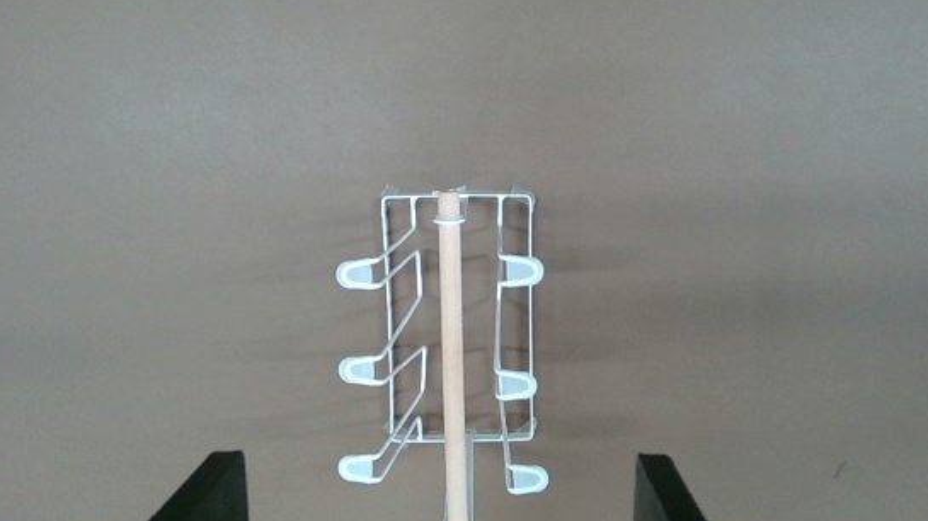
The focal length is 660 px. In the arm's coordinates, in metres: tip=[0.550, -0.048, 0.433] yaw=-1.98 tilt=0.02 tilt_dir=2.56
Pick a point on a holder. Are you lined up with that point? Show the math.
Holder: at (445, 341)
Spot straight below the gripper: (472, 263)
Gap right in the picture ~ -0.015 m
Gap up in the picture ~ -0.027 m
Picture right, in the arm's axes = (cos(yaw), sin(yaw)) = (cos(-1.98), sin(-1.98)) = (-0.398, -0.917)
Picture up, in the arm's axes = (-sin(yaw), cos(yaw)) = (0.917, -0.398)
Move = gap right * picture right + gap up * picture up = -0.015 * (-0.398, -0.917) + (-0.027) * (0.917, -0.398) = (-0.019, 0.025) m
Goal = tip + move = (0.550, -0.048) + (-0.019, 0.025) = (0.531, -0.023) m
Distance to move = sqrt((-0.019)**2 + 0.025**2) = 0.031 m
Lined up (within 0.02 m)? 0.031 >= 0.02, so no
